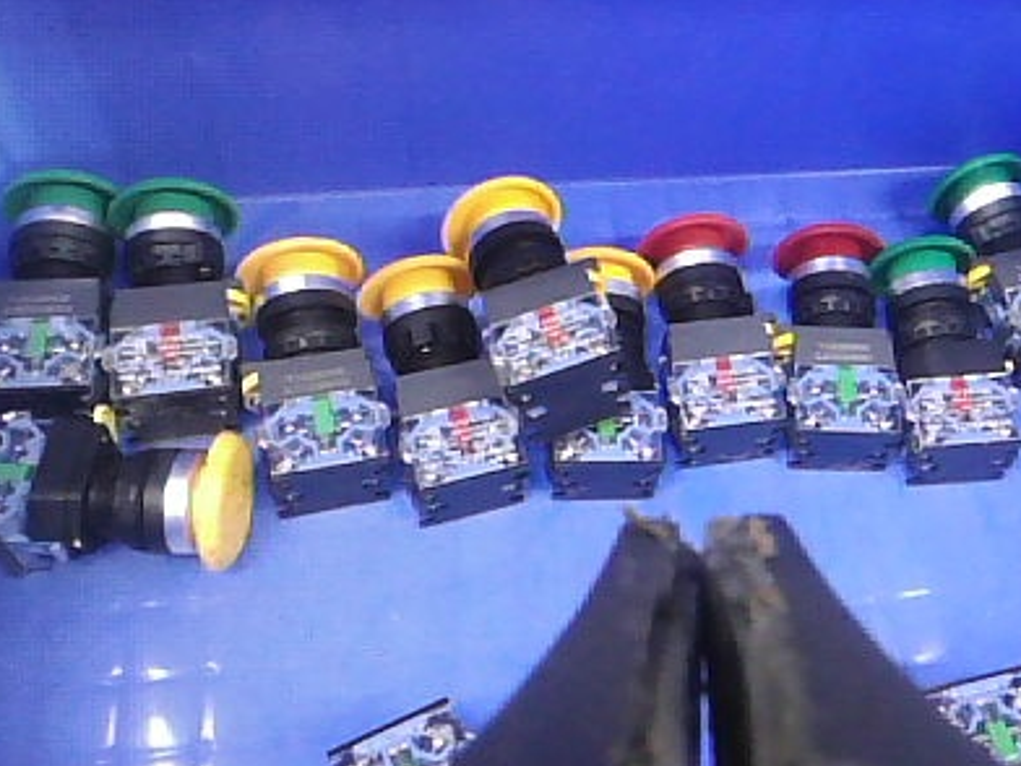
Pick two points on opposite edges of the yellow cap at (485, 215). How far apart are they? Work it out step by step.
Real size ~ 3.6 cm
Opposite edges: (443, 229), (554, 193)
Size in pixels = sqrt((554 - 443)**2 + (229 - 193)**2) = 117 px
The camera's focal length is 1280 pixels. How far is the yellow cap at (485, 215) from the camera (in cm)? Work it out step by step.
Distance = focal length * real size / size in pixels = 1280 * 3.6 / 117 = 39.4 cm
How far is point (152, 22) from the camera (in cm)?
37.4
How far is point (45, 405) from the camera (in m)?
0.364
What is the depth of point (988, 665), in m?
0.379
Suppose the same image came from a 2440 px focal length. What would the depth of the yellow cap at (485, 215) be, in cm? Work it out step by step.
Distance = focal length * real size / size in pixels = 2440 * 3.6 / 117 = 75.1 cm
